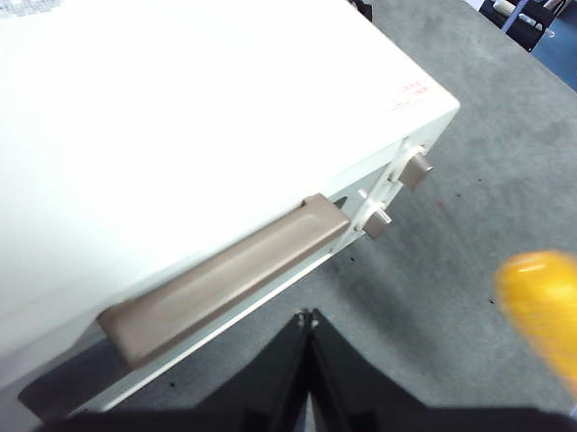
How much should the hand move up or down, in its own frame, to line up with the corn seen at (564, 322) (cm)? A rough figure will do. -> down by 5
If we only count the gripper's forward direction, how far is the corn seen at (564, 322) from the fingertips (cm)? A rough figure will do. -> 9
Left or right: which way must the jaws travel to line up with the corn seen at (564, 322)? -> right
